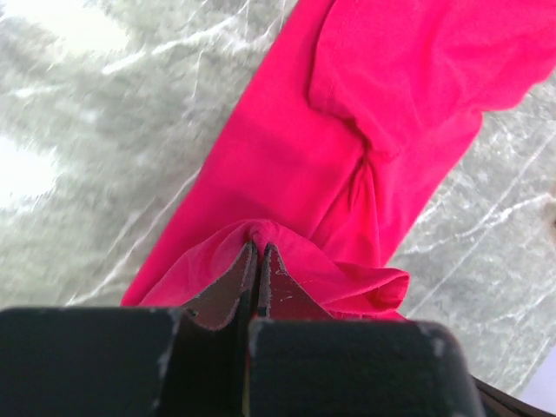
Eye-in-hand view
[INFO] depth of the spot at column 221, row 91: 21.7 cm
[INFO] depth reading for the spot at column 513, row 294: 47.4 cm
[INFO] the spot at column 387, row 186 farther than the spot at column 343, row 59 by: 5.0 cm
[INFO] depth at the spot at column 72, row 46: 17.8 cm
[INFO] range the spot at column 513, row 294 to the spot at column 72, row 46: 57.1 cm
